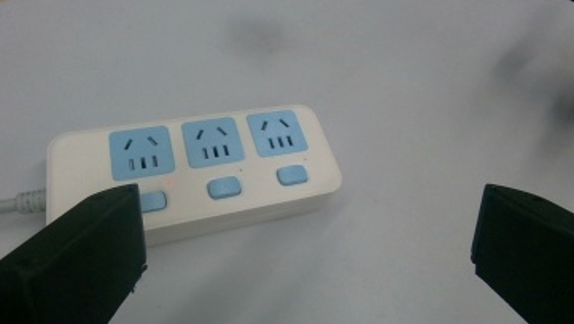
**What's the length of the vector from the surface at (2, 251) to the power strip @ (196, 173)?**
11.6 centimeters

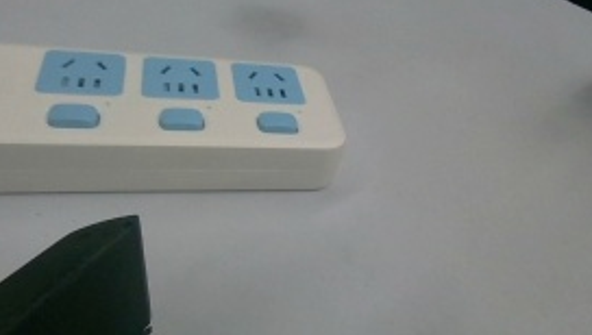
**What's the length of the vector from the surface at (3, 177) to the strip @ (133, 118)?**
5.4 centimeters

